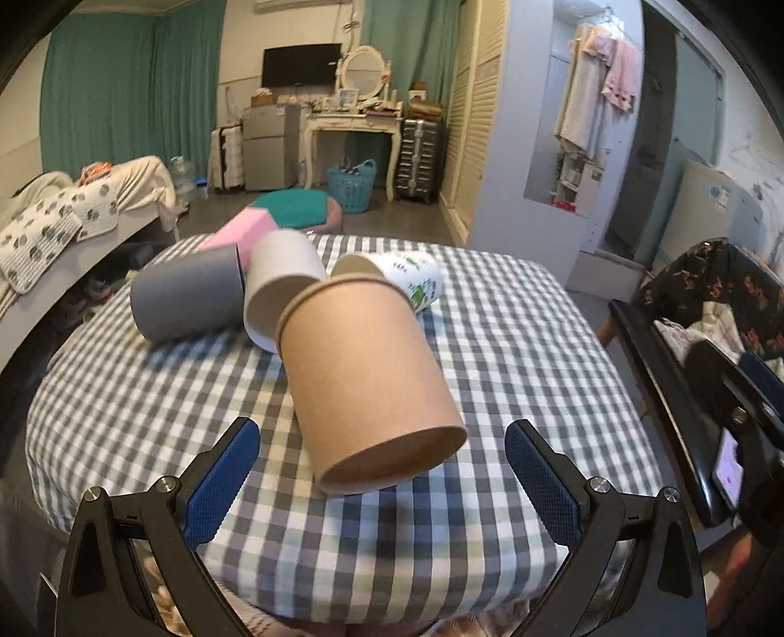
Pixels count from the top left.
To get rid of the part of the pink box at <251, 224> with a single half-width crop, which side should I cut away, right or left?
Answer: left
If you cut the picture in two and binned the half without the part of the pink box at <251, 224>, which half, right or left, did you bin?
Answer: right
